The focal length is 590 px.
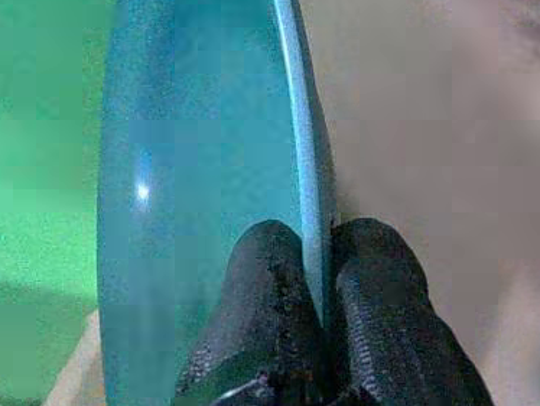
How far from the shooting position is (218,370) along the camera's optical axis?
0.219ft

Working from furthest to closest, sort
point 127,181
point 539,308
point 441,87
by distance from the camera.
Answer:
1. point 127,181
2. point 441,87
3. point 539,308

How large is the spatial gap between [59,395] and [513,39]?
1.695ft

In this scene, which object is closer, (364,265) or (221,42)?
(364,265)

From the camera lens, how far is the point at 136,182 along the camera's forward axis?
0.827 ft

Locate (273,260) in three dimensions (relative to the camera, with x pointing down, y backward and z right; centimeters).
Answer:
(0.8, -8.0, 0.0)

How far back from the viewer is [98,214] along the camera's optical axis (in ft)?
0.875

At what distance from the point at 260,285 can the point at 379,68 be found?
17.4 cm

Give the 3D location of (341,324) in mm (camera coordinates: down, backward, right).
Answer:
(15, -73, 9)

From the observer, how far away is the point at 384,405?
0.061m

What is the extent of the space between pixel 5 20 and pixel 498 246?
293mm

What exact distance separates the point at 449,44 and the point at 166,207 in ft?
0.407

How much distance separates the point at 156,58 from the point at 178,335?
0.105 m

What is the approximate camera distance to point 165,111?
22.9 centimetres

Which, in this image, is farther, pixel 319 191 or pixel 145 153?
pixel 145 153

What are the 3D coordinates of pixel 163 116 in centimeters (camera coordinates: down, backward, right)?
(-3.4, -23.0, -4.2)

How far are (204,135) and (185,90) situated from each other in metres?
0.020

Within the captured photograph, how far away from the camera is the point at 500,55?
192mm

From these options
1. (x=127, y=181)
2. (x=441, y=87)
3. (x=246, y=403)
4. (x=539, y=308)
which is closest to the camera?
(x=246, y=403)

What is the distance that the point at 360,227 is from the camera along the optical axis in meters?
0.087

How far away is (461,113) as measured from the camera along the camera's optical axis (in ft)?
0.633

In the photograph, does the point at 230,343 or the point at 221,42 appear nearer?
the point at 230,343

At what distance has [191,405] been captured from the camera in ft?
0.215
